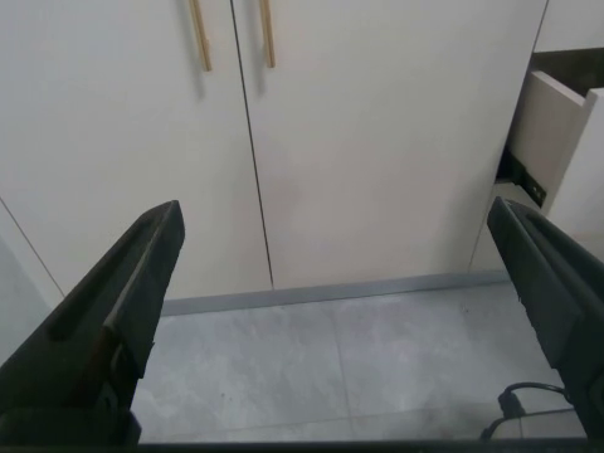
**Can you tell how far the spot at pixel [475, 273] is from the camera? A rough figure will do.**
about 960 mm

**Can you tell how far the cupboard doors @ [385, 126] is from the camera? A rough figure will do.**
about 640 mm

**Can you tell how far the spot at pixel [385, 164] is from the camera? A rough figure will do.**
about 684 mm

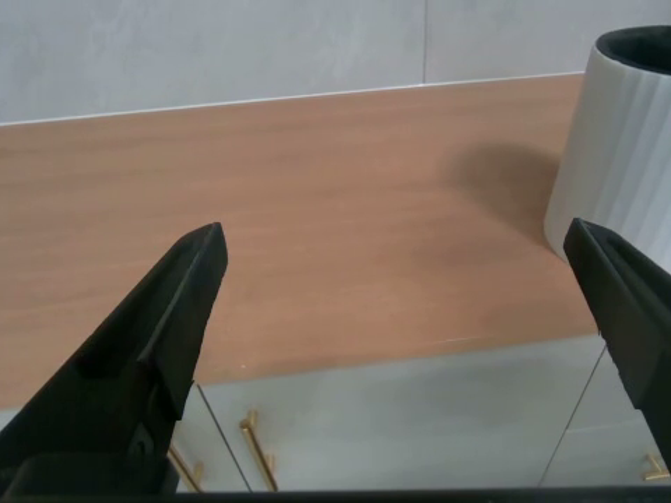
**Can you tell how far the holder @ [659, 140] is from the camera? A rough figure will do.**
about 335 mm

**Can you tell how far the spot at pixel [336, 356] is from the camera? A rough figure will do.**
about 388 mm

**Can you tell how far the spot at pixel [541, 464] is from the camera? A rough figure will do.**
about 622 mm

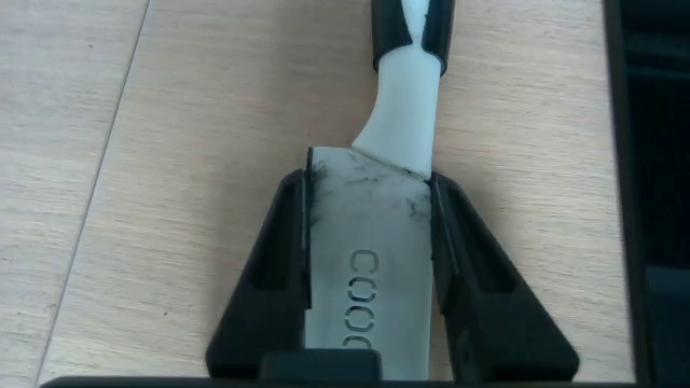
**Can you tell how far the spot at pixel [300, 128] is from the camera? A rough figure will do.**
about 157 mm

**Can you tell how far the knife @ [408, 97] is from the camera? A rough figure will do.**
about 132 mm

**Can you tell how far the spot at pixel [270, 165] is from the camera? A rough figure will do.**
about 152 mm

